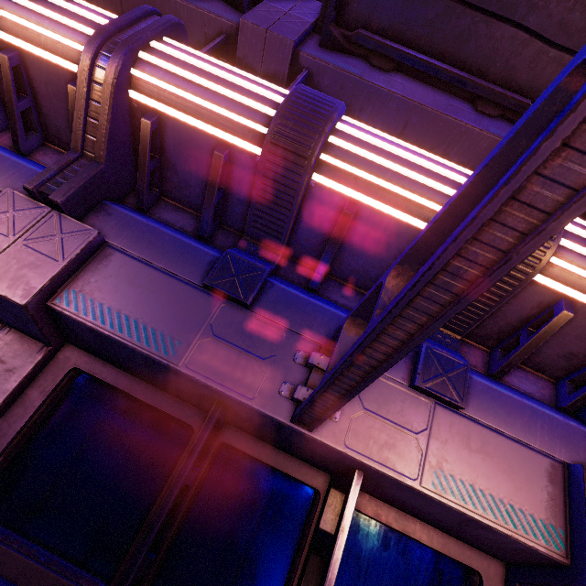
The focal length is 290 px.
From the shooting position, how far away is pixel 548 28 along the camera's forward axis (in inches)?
149

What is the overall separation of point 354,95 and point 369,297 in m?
4.32

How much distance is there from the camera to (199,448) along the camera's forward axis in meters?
2.06

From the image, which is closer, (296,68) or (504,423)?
(504,423)

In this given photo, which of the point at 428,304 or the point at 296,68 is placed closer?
the point at 428,304

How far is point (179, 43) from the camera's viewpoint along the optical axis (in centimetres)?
246

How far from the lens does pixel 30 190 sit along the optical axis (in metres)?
2.27

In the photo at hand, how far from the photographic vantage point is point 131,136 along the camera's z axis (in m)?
2.62

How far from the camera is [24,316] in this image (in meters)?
2.14

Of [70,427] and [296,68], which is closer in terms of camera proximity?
[70,427]

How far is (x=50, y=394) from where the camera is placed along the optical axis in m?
2.42

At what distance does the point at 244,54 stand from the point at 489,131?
3841 mm

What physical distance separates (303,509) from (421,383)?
57.7 inches

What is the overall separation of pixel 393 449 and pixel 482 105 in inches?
198

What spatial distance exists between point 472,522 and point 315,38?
245 inches

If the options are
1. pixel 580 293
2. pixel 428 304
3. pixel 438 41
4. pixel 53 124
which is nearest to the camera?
pixel 428 304

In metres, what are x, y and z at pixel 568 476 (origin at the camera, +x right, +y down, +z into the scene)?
(2.11, 1.40, 2.24)

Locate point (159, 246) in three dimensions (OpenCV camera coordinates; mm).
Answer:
(-1151, -399, 2531)

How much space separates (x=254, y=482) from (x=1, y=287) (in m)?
2.42

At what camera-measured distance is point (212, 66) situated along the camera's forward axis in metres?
2.41

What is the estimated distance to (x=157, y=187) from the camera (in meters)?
2.85

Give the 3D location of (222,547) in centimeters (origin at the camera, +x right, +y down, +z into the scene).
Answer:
(-55, 198, 228)

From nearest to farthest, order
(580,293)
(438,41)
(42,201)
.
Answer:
1. (580,293)
2. (42,201)
3. (438,41)
